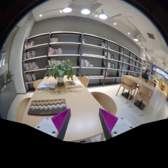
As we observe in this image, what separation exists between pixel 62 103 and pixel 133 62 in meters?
4.57

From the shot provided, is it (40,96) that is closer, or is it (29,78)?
(40,96)

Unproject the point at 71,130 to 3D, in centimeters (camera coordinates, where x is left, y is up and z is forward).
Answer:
(7.4, -27.4, 31.1)

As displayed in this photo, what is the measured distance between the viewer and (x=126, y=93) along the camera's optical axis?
2215 millimetres

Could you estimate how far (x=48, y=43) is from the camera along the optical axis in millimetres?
1477

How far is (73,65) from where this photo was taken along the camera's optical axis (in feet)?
7.48

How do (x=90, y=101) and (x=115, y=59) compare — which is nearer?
(x=90, y=101)

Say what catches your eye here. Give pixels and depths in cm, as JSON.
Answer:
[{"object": "bookshelves", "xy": [75, 52], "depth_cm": 215.5}]

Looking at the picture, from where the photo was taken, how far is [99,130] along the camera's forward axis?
0.31 meters

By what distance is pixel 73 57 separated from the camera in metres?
2.21

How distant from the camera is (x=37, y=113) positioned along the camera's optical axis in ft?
1.14

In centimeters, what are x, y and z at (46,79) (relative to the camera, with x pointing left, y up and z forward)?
(72.3, 8.9, 109.8)

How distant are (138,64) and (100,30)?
387.5 centimetres

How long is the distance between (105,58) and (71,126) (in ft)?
8.26

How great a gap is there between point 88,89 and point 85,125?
2173mm

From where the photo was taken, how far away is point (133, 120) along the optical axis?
1.04m

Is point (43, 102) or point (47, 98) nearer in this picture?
point (43, 102)

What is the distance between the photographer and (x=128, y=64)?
3.21 m
